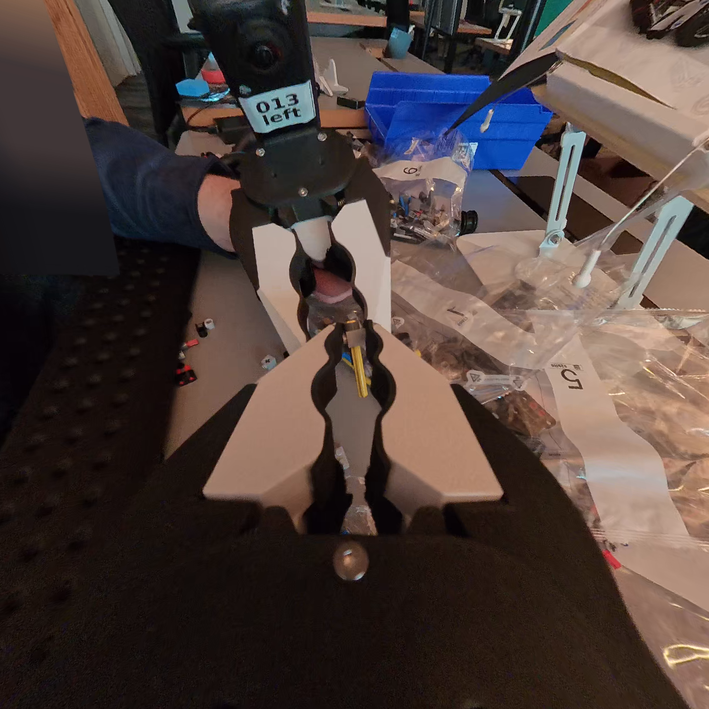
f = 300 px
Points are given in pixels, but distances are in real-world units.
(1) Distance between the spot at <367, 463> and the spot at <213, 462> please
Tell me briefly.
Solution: Estimated: 7 inches.
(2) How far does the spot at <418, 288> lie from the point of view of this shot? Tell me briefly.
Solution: Maybe 13 inches.
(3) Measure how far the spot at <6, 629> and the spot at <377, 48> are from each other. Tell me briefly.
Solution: I'd say 72 inches.
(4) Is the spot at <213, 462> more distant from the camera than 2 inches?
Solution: yes
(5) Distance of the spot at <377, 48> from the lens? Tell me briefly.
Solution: 49 inches or so.
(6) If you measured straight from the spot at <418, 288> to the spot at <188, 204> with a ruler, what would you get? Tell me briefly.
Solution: Close to 9 inches.
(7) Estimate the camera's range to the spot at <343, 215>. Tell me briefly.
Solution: Around 7 inches.
